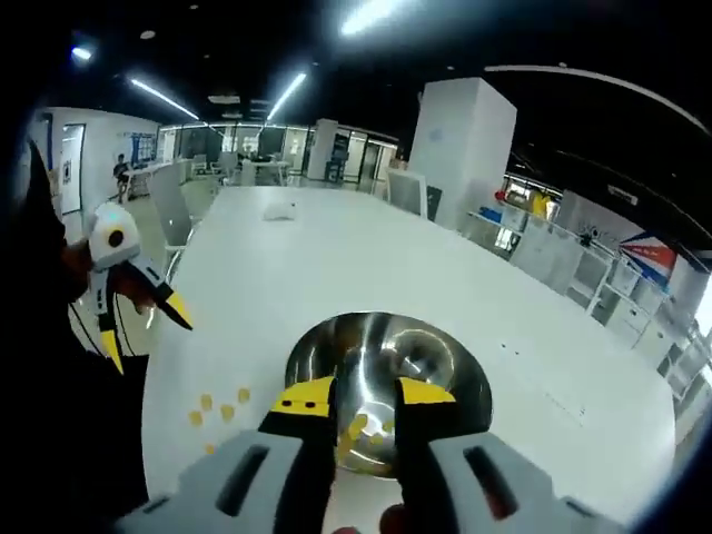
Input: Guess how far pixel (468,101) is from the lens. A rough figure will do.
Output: 226cm
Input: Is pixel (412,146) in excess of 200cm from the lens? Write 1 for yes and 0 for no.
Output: 1
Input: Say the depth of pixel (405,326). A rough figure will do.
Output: 27cm
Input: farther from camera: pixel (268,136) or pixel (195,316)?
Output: pixel (268,136)
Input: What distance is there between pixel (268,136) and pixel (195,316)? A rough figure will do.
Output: 699cm
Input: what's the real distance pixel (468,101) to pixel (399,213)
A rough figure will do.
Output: 229cm
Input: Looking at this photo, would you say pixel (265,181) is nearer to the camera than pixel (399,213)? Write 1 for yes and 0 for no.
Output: 0
